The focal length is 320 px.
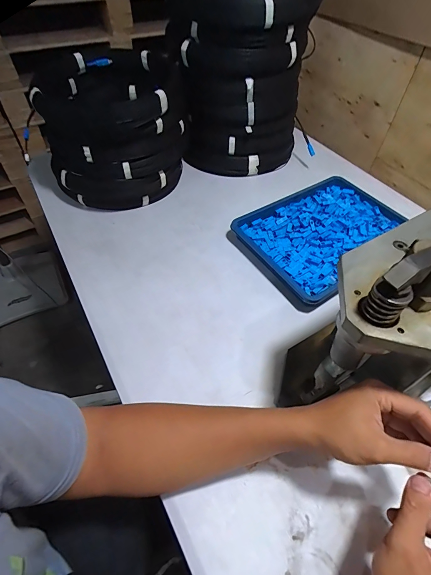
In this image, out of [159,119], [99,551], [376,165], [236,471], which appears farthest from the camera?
[376,165]

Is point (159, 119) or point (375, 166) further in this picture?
point (375, 166)

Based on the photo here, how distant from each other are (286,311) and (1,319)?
1.25 m

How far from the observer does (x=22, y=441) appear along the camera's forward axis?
25.1 cm

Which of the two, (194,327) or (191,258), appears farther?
(191,258)

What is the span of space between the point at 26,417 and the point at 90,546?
293 millimetres

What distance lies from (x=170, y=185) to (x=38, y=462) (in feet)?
1.88

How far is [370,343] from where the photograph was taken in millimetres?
271

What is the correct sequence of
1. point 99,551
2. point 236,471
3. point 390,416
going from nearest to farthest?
point 390,416, point 236,471, point 99,551

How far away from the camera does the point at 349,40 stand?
82.0cm

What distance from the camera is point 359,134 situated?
896 millimetres

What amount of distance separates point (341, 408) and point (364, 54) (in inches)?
36.28

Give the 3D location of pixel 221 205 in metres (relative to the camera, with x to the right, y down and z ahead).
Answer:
(0.013, -0.189, 0.726)

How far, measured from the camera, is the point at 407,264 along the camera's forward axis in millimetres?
240

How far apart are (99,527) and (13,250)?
151.4 cm

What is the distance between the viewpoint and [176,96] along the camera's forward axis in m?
0.57

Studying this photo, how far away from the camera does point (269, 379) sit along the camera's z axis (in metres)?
0.47

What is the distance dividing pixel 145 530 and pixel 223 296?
1.232 feet

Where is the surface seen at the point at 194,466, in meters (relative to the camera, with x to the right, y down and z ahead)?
(-0.023, 0.192, 0.339)

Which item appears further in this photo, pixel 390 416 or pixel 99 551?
pixel 99 551

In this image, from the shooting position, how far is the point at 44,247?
1.52 meters

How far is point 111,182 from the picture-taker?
624 mm

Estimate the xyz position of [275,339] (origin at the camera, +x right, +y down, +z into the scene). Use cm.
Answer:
(9.8, 8.4, 51.5)
